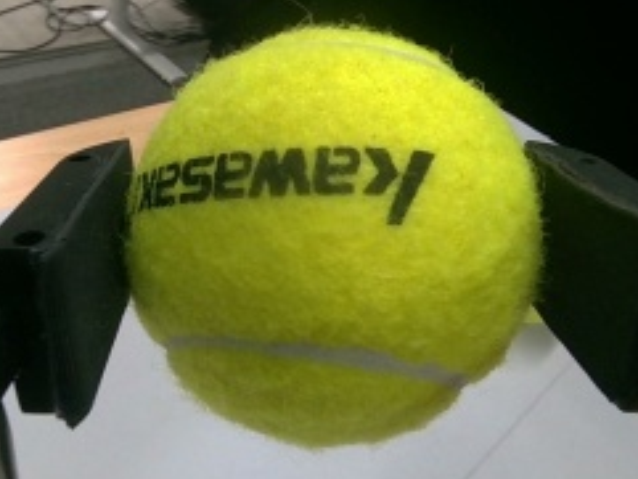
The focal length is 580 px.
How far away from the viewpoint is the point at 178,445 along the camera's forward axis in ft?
0.911

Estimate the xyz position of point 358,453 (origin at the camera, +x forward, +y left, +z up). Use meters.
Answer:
(0.300, -0.020, -0.111)

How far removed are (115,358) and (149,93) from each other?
1.676 metres

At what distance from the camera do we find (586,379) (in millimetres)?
387

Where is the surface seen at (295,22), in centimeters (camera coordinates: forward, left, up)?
(176.0, 7.5, 67.0)

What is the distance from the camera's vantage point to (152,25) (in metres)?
2.167

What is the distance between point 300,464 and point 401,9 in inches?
57.24

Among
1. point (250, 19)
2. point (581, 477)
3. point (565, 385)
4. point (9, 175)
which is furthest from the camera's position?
point (250, 19)

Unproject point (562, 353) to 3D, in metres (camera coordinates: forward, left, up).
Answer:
(0.398, -0.164, -0.077)

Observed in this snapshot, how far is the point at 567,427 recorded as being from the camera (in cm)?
35.3

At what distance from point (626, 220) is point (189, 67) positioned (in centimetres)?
208.0

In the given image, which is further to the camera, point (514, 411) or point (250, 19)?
point (250, 19)

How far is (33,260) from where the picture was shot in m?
0.070

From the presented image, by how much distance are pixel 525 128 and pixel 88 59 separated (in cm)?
166.5

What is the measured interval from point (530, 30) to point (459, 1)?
0.249 meters

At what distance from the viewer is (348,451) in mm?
300

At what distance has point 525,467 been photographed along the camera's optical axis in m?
0.324

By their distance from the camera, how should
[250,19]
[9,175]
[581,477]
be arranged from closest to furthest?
[581,477], [9,175], [250,19]

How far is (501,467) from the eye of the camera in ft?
1.047

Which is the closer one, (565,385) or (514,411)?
(514,411)

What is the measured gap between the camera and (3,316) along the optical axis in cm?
7.4

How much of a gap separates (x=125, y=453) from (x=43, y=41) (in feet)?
6.583
